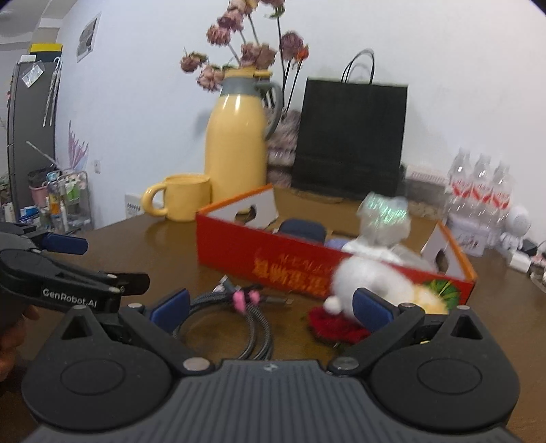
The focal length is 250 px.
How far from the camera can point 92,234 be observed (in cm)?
37.2

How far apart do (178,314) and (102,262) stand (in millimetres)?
267

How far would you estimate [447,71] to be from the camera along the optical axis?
444 mm

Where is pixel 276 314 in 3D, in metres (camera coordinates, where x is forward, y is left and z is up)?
(0.248, -0.004, -0.087)

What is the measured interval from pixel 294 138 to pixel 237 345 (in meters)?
0.520

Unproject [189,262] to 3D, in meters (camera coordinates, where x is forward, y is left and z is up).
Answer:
(0.328, 0.111, -0.046)

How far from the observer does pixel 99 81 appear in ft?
3.686

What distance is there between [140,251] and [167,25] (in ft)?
3.522

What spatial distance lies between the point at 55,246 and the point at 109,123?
1341mm

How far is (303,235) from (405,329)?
0.288m

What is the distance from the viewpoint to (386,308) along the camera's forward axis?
0.096m

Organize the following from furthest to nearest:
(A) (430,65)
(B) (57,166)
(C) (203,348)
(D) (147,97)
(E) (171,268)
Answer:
(B) (57,166) > (D) (147,97) > (A) (430,65) > (E) (171,268) > (C) (203,348)

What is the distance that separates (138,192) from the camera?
44.36 inches

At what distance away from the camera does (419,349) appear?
5.5 cm

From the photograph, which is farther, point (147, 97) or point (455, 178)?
point (147, 97)

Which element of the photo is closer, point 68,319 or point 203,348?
point 68,319

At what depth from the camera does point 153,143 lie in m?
0.990

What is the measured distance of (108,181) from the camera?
49.67 inches

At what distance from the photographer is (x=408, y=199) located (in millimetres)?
499

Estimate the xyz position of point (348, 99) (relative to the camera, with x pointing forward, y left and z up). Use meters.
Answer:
(0.509, -0.173, 0.292)

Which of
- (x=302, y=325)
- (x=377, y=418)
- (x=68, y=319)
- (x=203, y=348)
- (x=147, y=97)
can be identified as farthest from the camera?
(x=147, y=97)

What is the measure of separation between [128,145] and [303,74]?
0.933 meters

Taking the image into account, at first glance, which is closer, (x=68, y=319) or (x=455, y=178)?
(x=68, y=319)
